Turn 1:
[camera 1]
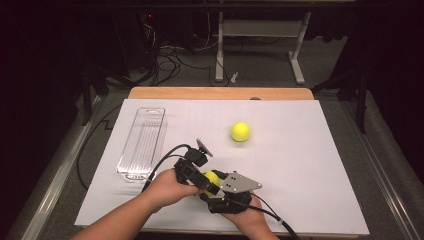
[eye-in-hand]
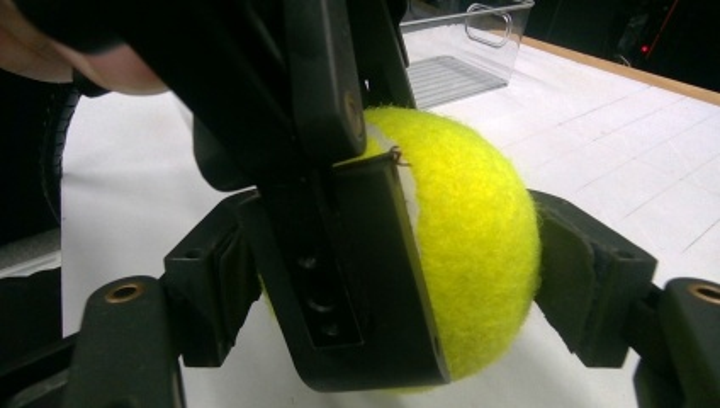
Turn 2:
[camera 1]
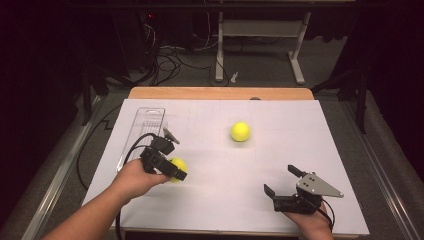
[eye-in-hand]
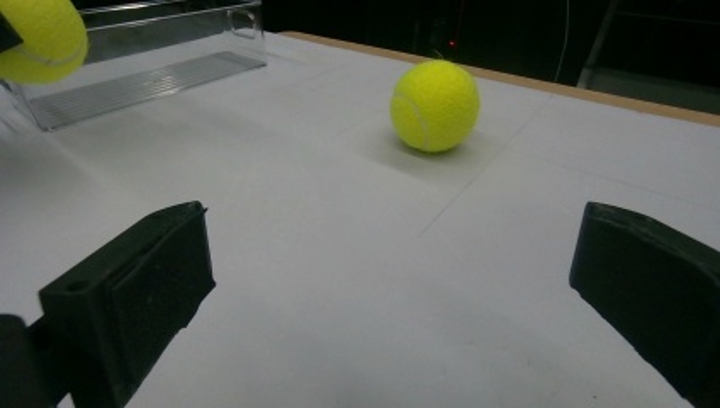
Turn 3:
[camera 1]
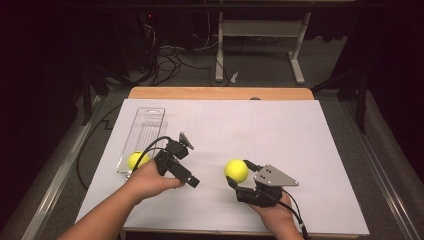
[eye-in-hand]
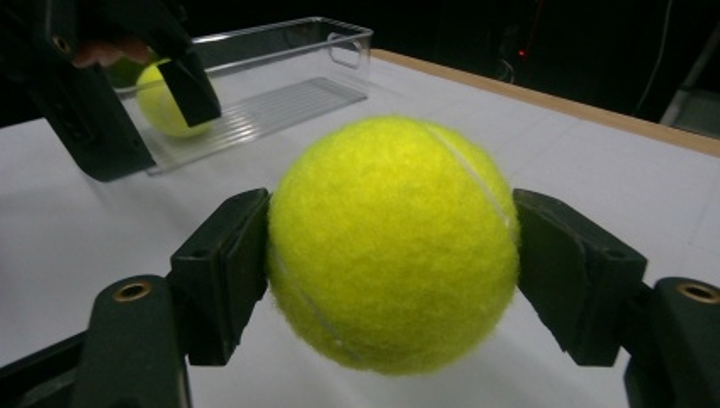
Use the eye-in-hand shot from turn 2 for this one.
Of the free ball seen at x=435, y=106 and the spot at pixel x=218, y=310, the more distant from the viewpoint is the free ball seen at x=435, y=106.
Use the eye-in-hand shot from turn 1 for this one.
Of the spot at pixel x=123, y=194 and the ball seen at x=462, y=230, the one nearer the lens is the ball seen at x=462, y=230.
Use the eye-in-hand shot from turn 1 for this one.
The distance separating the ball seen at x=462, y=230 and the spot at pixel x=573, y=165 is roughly 24 centimeters.
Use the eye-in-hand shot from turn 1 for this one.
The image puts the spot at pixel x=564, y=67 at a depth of 40 centimeters.
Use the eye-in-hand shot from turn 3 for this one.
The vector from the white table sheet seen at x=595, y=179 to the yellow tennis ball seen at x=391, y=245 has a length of 30 centimeters.
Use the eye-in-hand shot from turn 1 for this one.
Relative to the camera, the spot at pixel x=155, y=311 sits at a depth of 6 centimeters.
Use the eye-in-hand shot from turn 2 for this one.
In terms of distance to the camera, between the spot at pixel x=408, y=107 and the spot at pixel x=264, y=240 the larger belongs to the spot at pixel x=408, y=107.
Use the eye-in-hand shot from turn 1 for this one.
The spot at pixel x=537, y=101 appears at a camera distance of 33 centimeters.
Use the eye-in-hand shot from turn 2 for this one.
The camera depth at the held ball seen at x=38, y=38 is 21 centimeters.
